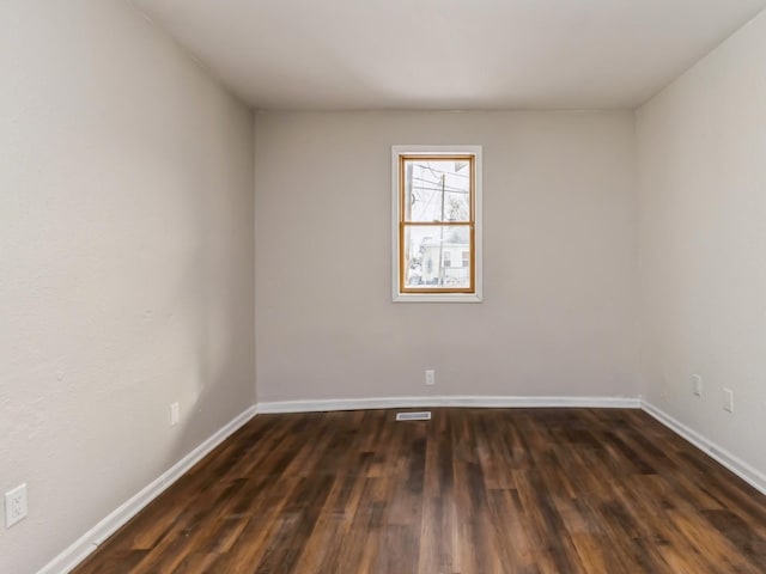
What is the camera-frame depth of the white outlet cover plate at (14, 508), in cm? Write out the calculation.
Edges: (25, 482), (6, 528)
Physical size across the view ≈ 17.7 cm
Apparent size = √((25 - 6)² + (528 - 482)²) = 50 px
Focal length ≈ 470 px
Depth = focal length × physical size / apparent size = 470 × 17.7 / 50 = 166.4 cm
